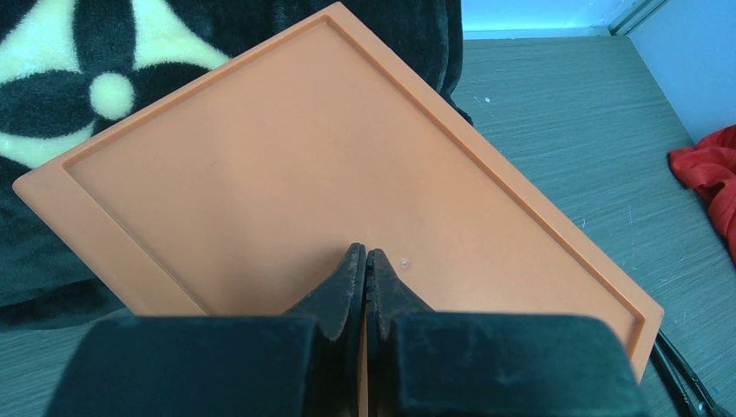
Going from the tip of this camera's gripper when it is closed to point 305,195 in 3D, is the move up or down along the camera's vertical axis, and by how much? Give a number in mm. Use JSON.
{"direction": "up", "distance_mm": 24}

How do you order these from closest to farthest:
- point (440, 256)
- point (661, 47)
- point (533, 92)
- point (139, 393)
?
point (139, 393), point (440, 256), point (533, 92), point (661, 47)

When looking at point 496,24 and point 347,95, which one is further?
point 496,24

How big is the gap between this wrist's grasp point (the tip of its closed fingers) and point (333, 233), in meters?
0.015

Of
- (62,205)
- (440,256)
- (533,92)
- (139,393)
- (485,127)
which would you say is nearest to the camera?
(139,393)

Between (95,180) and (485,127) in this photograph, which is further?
(485,127)

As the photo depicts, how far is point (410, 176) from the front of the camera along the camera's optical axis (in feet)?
0.561

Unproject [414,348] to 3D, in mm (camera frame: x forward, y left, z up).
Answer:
(32, -4, -12)

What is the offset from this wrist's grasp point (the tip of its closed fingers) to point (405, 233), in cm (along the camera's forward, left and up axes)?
(1.2, -1.9, 0.8)

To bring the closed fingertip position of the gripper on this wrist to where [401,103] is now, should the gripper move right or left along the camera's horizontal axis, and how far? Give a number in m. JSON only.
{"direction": "right", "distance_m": 0.019}

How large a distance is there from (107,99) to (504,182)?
0.655 feet

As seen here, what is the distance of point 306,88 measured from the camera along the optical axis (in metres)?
0.173

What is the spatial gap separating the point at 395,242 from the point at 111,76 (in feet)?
0.526

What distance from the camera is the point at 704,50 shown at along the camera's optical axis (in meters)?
0.615

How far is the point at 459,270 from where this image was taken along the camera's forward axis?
16.2 centimetres

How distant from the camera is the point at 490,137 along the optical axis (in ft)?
1.626

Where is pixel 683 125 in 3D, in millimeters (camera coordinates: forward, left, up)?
(650, -553, 150)

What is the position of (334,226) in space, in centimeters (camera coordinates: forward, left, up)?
(15.4, 1.4, -0.6)

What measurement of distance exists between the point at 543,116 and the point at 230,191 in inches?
20.42

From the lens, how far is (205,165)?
0.149 meters

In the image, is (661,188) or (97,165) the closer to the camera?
(97,165)

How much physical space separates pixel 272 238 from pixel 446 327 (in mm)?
121

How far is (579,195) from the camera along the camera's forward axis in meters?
0.509

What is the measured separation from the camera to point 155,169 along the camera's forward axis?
0.472 ft

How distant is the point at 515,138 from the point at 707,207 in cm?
35.4

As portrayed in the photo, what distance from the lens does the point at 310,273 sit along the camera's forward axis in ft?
0.475
